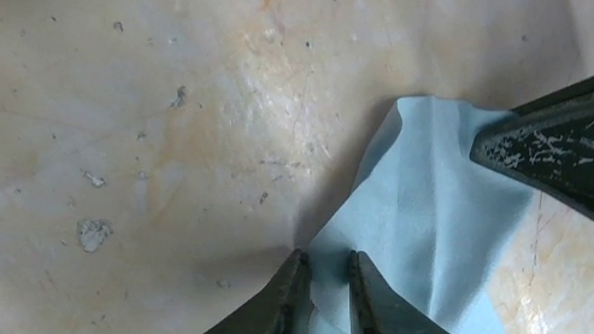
Tool tip moves 4 cm along its heading. Still short of the light-blue cloth located at x=434, y=217 afterwards? Write 1 for yes and 0 for no.
0
Would the gripper have to move left or right to meet the light-blue cloth located at x=434, y=217?
right
